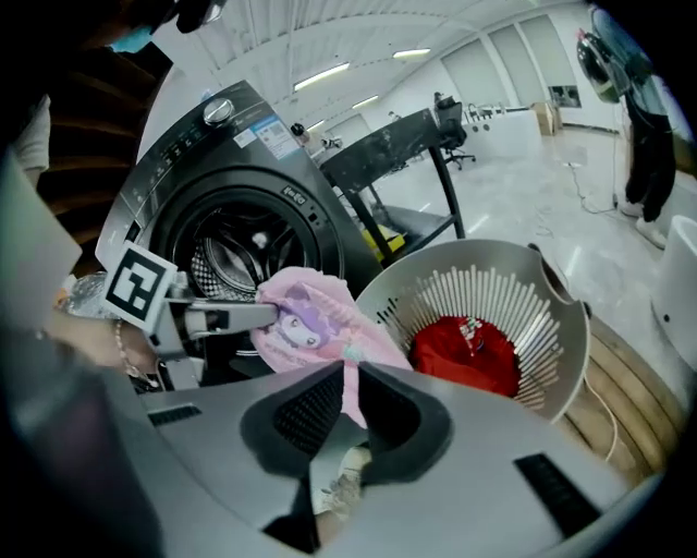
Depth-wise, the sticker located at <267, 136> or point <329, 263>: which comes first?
sticker located at <267, 136>

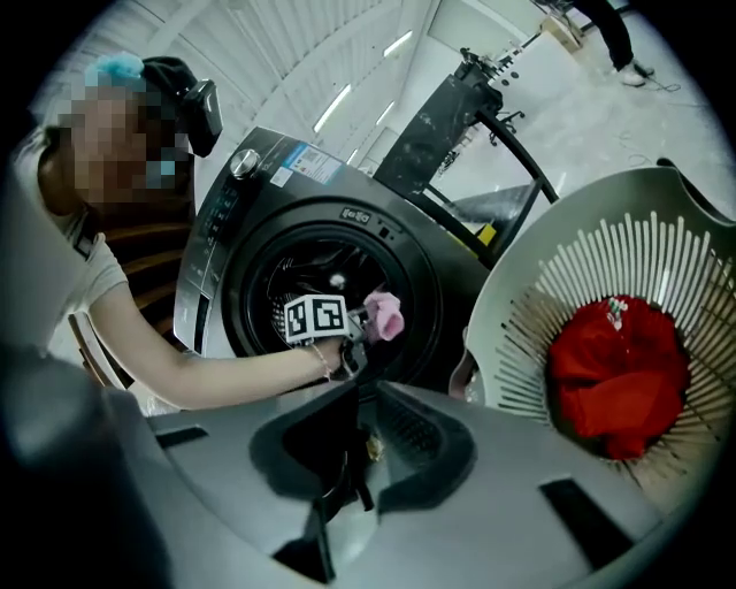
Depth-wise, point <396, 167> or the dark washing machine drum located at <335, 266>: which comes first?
point <396, 167>

